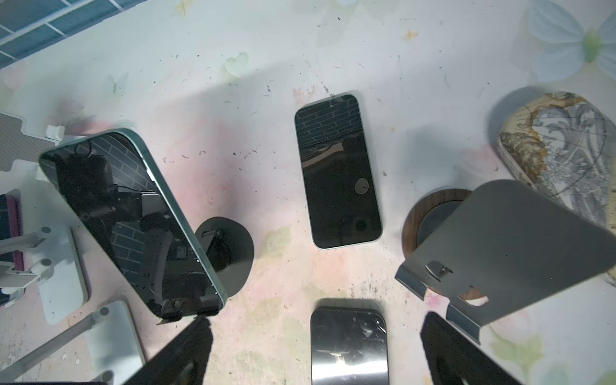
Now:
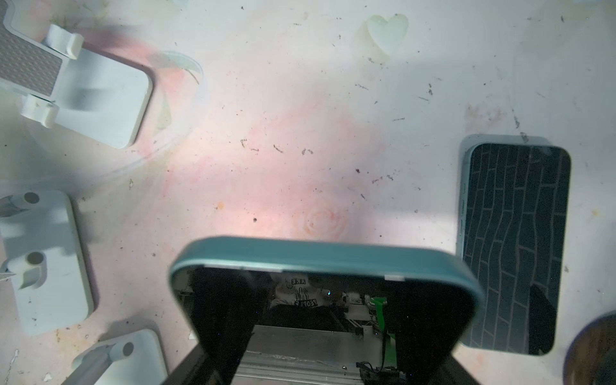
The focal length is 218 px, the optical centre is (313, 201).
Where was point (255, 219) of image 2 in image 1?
hidden
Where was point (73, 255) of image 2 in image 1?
[73, 262]
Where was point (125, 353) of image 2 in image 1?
[102, 313]
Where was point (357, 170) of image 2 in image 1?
[234, 153]
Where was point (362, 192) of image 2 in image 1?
[239, 166]
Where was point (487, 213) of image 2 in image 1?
[314, 152]
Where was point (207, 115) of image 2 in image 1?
hidden
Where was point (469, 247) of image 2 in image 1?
[308, 178]
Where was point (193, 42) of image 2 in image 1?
[130, 111]
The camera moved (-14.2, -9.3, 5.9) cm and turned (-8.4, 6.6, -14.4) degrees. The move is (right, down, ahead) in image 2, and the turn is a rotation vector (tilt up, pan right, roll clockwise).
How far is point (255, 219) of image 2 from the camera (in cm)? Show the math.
In image 1: hidden, so can't triangulate
Depth by eye ≈ 18.7 cm
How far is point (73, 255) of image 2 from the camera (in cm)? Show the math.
In image 1: (73, 262)
Lens distortion: small
With the camera's turn undone = (73, 262) rotated by (8.4, -6.6, 14.4) degrees = (7, 163)
Parallax in y = 163 − 255 = -92 px
Pixels from centre = 163 − 201 = -38 px
Depth = (focal length × move down − pixels from centre × move ahead) ÷ parallax = (218 × (-9.3) − (-38) × 5.9) ÷ (-92) = (-2027.4 − (-224.2)) ÷ (-92) = -1803.2 ÷ (-92) = 19.6 cm
